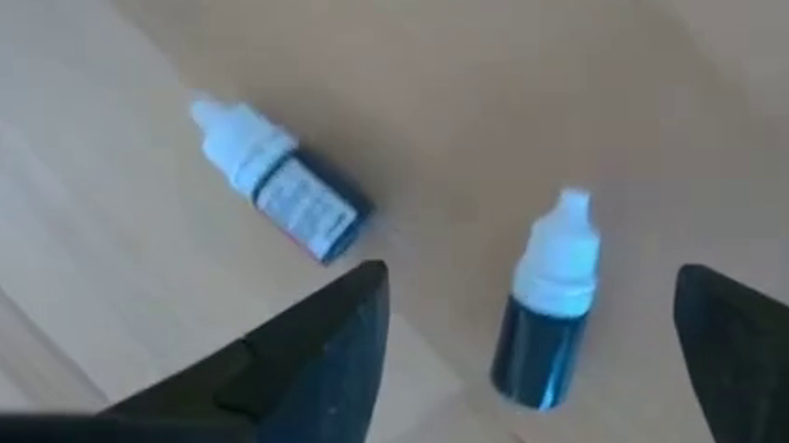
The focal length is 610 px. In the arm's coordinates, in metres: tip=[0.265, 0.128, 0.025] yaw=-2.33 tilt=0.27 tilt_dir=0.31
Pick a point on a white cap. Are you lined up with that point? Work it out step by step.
White cap: pixel (556, 269)
Spot straight below the gripper: (548, 251)
Error right in the image ~ 0.002 m
Error up in the image ~ -0.004 m
Image right, in the arm's axes = (cos(yaw), sin(yaw)) = (cos(-2.33), sin(-2.33)) = (-0.688, -0.725)
Image up, in the arm's axes = (-sin(yaw), cos(yaw)) = (0.725, -0.688)
Move = error right * image right + error up * image up = 0.002 * (-0.688, -0.725) + (-0.004) * (0.725, -0.688) = (-0.004, 0.001) m
Goal = tip + move = (0.265, 0.128) + (-0.004, 0.001) = (0.261, 0.129) m
Length of the move = sqrt((-0.004)**2 + 0.001**2) = 0.004 m
Lined up (within 0.02 m)? 0.004 < 0.02, so yes
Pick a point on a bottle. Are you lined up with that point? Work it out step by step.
Bottle: pixel (297, 188)
Spot straight below the gripper: (548, 251)
Error right in the image ~ -0.055 m
Error up in the image ~ 0.011 m
Image right, in the arm's axes = (cos(yaw), sin(yaw)) = (cos(-2.33), sin(-2.33)) = (-0.688, -0.725)
Image up, in the arm's axes = (-sin(yaw), cos(yaw)) = (0.725, -0.688)
Move = error right * image right + error up * image up = -0.055 * (-0.688, -0.725) + 0.011 * (0.725, -0.688) = (0.046, 0.032) m
Goal = tip + move = (0.265, 0.128) + (0.046, 0.032) = (0.311, 0.160) m
Length of the move = sqrt(0.046**2 + 0.032**2) = 0.056 m
Lined up (within 0.02 m)? 0.056 >= 0.02, so no
